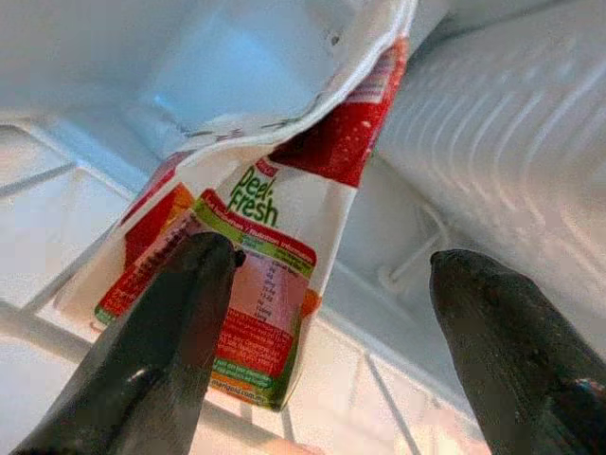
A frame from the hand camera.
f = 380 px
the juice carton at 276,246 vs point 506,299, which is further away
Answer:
the juice carton at 276,246
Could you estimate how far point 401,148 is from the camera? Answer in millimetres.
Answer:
263 millimetres
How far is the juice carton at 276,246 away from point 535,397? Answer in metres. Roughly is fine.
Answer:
0.08 metres
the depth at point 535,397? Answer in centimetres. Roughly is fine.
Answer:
6 centimetres
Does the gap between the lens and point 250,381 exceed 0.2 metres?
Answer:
no
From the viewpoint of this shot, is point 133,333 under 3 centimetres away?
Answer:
no
